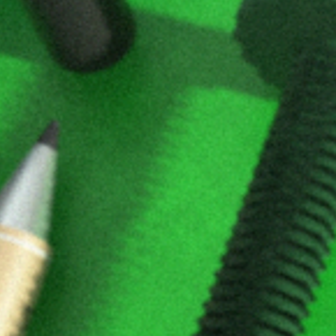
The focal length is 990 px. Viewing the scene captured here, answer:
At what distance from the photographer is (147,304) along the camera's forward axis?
212mm

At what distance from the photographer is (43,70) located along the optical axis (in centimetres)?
24.2

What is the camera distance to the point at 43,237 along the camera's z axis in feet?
0.694

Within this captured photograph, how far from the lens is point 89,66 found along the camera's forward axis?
23.6 centimetres

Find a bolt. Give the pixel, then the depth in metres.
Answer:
(302, 177), 0.183 metres
